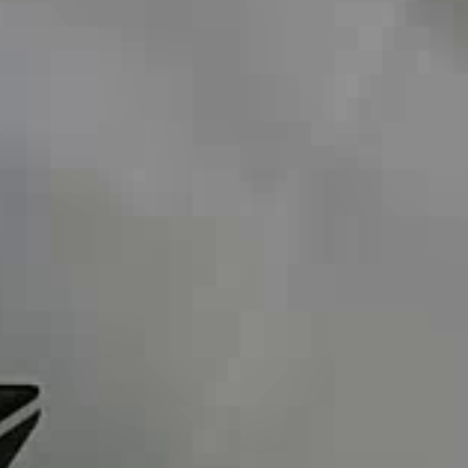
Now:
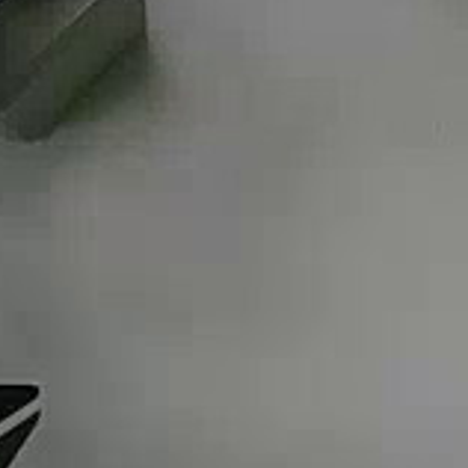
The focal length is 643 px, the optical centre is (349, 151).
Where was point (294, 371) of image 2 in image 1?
[167, 85]
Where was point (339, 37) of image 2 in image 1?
out of view
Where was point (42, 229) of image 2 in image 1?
out of view
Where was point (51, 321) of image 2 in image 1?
out of view
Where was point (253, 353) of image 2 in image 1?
[135, 75]
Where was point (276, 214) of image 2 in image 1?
out of view
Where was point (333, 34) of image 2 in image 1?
out of view
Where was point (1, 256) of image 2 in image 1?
out of view
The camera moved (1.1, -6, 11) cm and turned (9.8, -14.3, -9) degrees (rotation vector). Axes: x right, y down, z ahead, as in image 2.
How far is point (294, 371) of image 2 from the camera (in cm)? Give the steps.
In image 1: (167, 85)
Lens distortion: small
With the camera's turn undone = (167, 85) rotated by (-9.8, 14.3, 9) degrees = (336, 182)
Disparity in y = 182 - 371 = -189 px
Pixels from centre = 182 - 151 = 31 px
Depth = (focal length × move down - pixels from centre × move ahead) / disparity = (643 × (-6) - 31 × 11) / (-189) = (-3858 - 341) / (-189) = -4199 / (-189) = 22.2 cm
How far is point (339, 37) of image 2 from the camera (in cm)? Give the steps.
In image 1: out of view, so can't triangulate
Depth ≈ 24.3 cm
